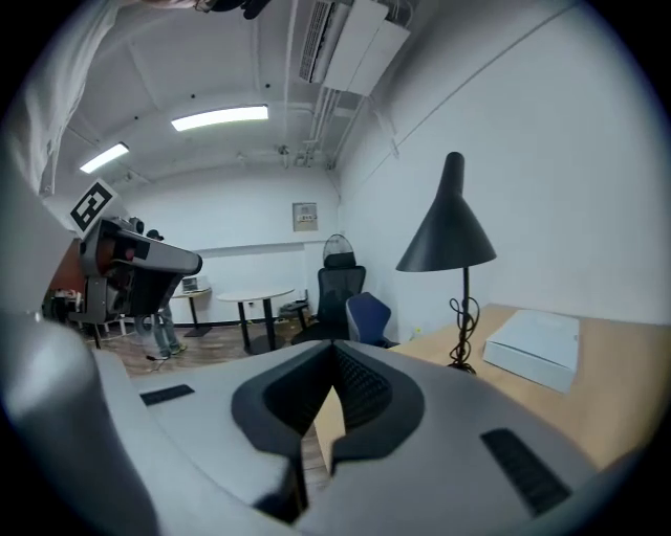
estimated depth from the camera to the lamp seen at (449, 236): 0.6 feet
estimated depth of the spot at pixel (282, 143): 7.0 feet
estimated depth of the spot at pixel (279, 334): 7.0 feet
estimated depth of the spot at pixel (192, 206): 7.2 feet
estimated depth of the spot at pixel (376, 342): 3.3 feet
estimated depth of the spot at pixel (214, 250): 7.7 feet
